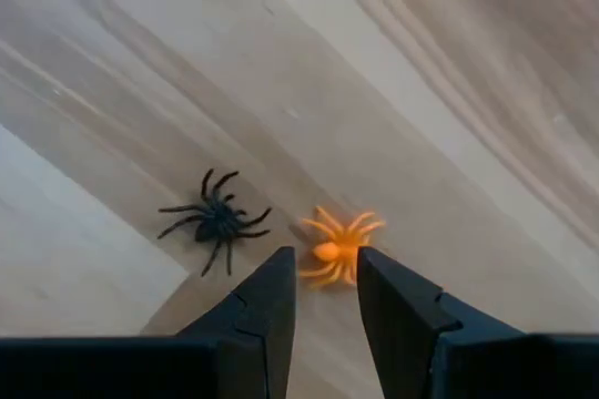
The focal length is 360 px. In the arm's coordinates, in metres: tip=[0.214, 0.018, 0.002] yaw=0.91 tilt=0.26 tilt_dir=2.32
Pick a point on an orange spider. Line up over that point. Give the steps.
Orange spider: pixel (337, 246)
Spot straight below the gripper: (327, 250)
Gap right in the image ≈ 0.004 m
Gap up in the image ≈ 0.001 m
Image right, in the arm's axes = (cos(yaw), sin(yaw)) = (cos(0.91), sin(0.91)) = (0.614, 0.790)
Image up, in the arm's axes = (-sin(yaw), cos(yaw)) = (-0.790, 0.614)
Move = gap right * image right + gap up * image up = 0.004 * (0.614, 0.790) + 0.001 * (-0.790, 0.614) = (0.002, 0.004) m
Goal = tip + move = (0.214, 0.018) + (0.002, 0.004) = (0.216, 0.022) m
Length of the move = sqrt(0.002^2 + 0.004^2) = 0.004 m
Lined up already (within 0.02 m)? 0.004 < 0.02, so yes
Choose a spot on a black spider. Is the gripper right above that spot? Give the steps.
Black spider: pixel (214, 220)
Spot straight below the gripper: (327, 250)
Gap right in the image ≈ -0.037 m
Gap up in the image ≈ 0.010 m
Image right, in the arm's axes = (cos(yaw), sin(yaw)) = (cos(0.91), sin(0.91)) = (0.614, 0.790)
Image up, in the arm's axes = (-sin(yaw), cos(yaw)) = (-0.790, 0.614)
Move = gap right * image right + gap up * image up = -0.037 * (0.614, 0.790) + 0.010 * (-0.790, 0.614) = (-0.031, -0.023) m
Goal = tip + move = (0.214, 0.018) + (-0.031, -0.023) = (0.183, -0.005) m
Length of the move = sqrt((-0.031)^2 + (-0.023)^2) = 0.039 m
Lined up (within 0.02 m)? 0.039 >= 0.02, so no
